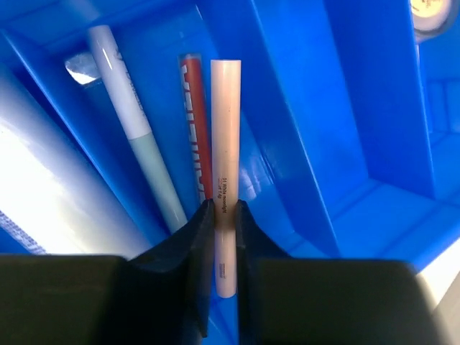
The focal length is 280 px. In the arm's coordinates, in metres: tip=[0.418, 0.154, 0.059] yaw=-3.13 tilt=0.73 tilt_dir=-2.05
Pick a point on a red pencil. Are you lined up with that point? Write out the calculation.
Red pencil: pixel (192, 122)
Spot straight below the gripper: (225, 206)
Offset right in the picture: about -0.010 m
Offset up in the picture: about 0.042 m
Picture right, in the arm's axes = (cos(yaw), sin(yaw)) = (cos(-3.13), sin(-3.13)) = (-1.000, -0.012)
Picture up, in the arm's axes = (-sin(yaw), cos(yaw)) = (0.012, -1.000)
Move = offset right * picture right + offset up * picture up = -0.010 * (-1.000, -0.012) + 0.042 * (0.012, -1.000) = (0.011, -0.042) m
Goal = tip + move = (0.418, 0.154) + (0.011, -0.042) = (0.429, 0.112) m
Distance to move = sqrt(0.011^2 + (-0.042)^2) = 0.043 m
Lined up (within 0.02 m)? 0.043 >= 0.02, so no
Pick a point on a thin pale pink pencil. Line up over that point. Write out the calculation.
Thin pale pink pencil: pixel (224, 129)
Spot straight below the gripper: (225, 206)
Offset right in the picture: about -0.007 m
Offset up in the picture: about 0.042 m
Picture right, in the arm's axes = (cos(yaw), sin(yaw)) = (cos(-3.13), sin(-3.13)) = (-1.000, -0.012)
Picture up, in the arm's axes = (-sin(yaw), cos(yaw)) = (0.012, -1.000)
Move = offset right * picture right + offset up * picture up = -0.007 * (-1.000, -0.012) + 0.042 * (0.012, -1.000) = (0.008, -0.042) m
Goal = tip + move = (0.418, 0.154) + (0.008, -0.042) = (0.426, 0.112) m
Distance to move = sqrt(0.008^2 + (-0.042)^2) = 0.043 m
Already lined up (within 0.02 m)? 0.043 >= 0.02, so no
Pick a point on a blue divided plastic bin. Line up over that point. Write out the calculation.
Blue divided plastic bin: pixel (302, 108)
Spot straight below the gripper: (225, 206)
Offset right in the picture: about 0.073 m
Offset up in the picture: about 0.049 m
Picture right, in the arm's axes = (cos(yaw), sin(yaw)) = (cos(-3.13), sin(-3.13)) = (-1.000, -0.012)
Picture up, in the arm's axes = (-sin(yaw), cos(yaw)) = (0.012, -1.000)
Move = offset right * picture right + offset up * picture up = 0.073 * (-1.000, -0.012) + 0.049 * (0.012, -1.000) = (-0.072, -0.050) m
Goal = tip + move = (0.418, 0.154) + (-0.072, -0.050) = (0.346, 0.104) m
Distance to move = sqrt((-0.072)^2 + (-0.050)^2) = 0.088 m
Already lined up (within 0.02 m)? 0.088 >= 0.02, so no
